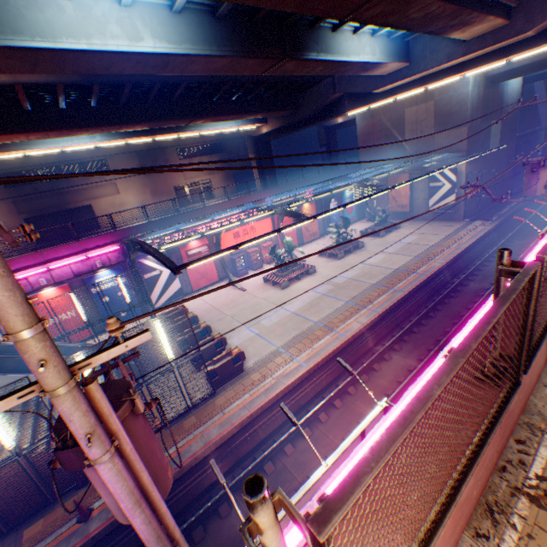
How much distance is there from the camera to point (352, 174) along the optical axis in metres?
27.3

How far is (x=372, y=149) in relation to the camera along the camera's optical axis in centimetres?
3391

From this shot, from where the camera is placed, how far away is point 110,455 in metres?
2.52

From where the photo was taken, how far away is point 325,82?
24266 millimetres

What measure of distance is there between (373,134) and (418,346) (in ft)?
91.5

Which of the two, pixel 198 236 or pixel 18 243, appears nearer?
pixel 18 243

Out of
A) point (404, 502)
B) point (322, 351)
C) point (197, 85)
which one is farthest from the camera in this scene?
point (197, 85)

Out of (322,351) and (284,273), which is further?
(284,273)

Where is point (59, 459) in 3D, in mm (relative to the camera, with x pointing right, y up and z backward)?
(-2203, -1913, -2814)

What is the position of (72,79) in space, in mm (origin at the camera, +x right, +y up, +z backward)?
(-10608, 10202, -14414)

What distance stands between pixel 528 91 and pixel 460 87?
5053 cm

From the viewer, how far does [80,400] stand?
231 cm

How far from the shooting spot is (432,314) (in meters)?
17.2

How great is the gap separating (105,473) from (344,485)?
8.72 ft

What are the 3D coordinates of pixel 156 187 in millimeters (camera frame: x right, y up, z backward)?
(-17316, 12749, -40594)

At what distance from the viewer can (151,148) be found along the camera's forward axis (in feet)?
129

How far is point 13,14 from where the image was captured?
7.69m

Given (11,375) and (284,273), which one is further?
(284,273)

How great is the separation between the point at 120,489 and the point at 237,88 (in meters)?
25.6

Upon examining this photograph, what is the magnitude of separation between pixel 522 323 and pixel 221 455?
1176 centimetres

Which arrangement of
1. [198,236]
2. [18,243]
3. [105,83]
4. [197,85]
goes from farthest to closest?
[197,85] → [105,83] → [198,236] → [18,243]

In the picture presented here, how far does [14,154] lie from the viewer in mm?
20375

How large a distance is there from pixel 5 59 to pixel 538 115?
82.6 meters
